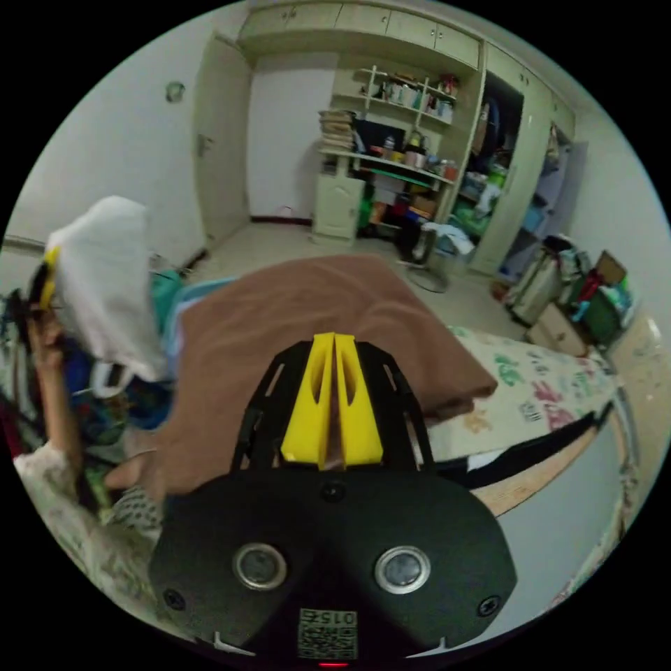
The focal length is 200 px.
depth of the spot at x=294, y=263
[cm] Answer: ~37.1 centimetres
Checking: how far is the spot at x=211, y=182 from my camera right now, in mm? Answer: ~1732 millimetres
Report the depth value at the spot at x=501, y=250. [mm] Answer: ~2373 millimetres
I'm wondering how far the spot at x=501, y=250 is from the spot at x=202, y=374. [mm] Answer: ~3905 millimetres
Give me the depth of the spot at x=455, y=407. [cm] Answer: ~25.0 centimetres
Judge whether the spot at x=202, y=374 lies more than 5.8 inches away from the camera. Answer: yes
